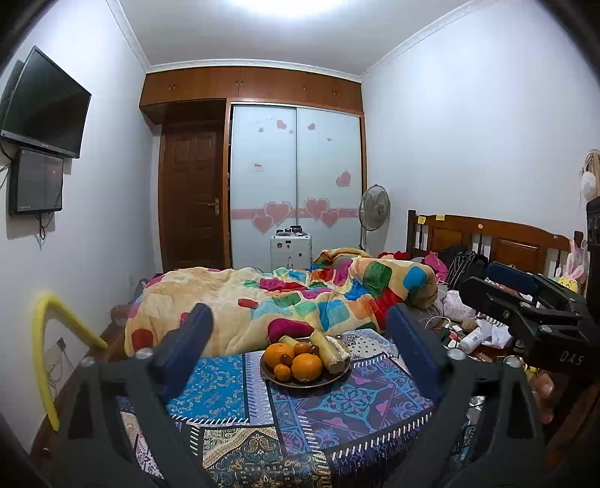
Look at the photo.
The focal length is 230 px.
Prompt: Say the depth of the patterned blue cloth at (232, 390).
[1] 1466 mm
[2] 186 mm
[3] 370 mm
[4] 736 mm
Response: [3] 370 mm

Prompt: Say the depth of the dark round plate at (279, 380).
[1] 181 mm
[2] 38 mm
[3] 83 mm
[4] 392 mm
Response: [4] 392 mm

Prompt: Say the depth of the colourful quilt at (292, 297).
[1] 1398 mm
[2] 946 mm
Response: [2] 946 mm

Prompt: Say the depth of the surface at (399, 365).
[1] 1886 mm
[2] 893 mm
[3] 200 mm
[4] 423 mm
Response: [4] 423 mm

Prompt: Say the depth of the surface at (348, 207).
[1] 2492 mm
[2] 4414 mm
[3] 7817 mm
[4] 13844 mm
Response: [1] 2492 mm

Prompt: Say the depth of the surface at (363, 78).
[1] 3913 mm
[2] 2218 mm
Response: [2] 2218 mm

